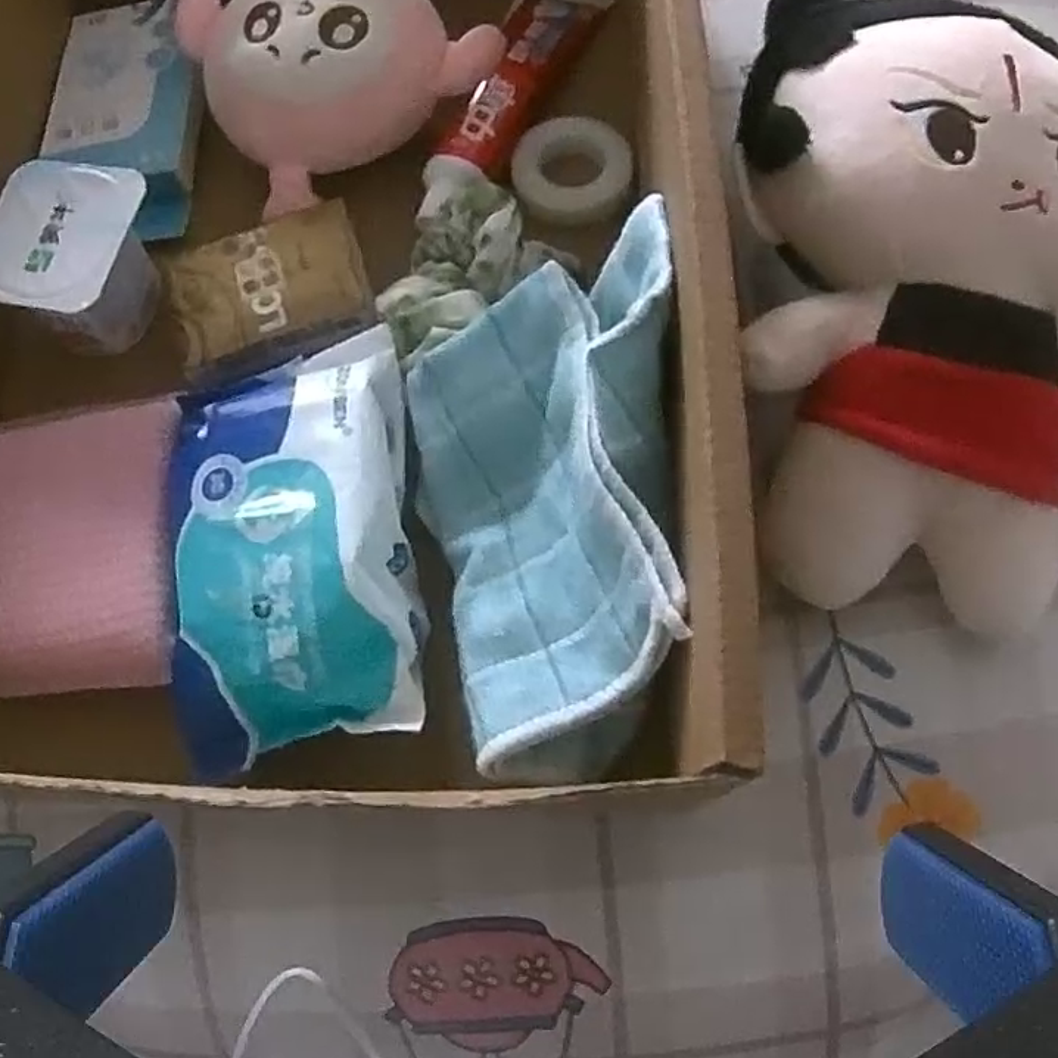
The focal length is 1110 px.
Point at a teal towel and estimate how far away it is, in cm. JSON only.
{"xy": [537, 413], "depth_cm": 35.3}
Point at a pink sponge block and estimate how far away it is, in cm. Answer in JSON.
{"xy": [69, 494], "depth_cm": 35.9}
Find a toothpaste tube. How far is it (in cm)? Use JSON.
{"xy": [553, 21], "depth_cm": 42.6}
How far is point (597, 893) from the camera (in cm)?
34.8
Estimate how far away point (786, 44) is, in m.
0.333
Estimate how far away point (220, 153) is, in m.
0.423
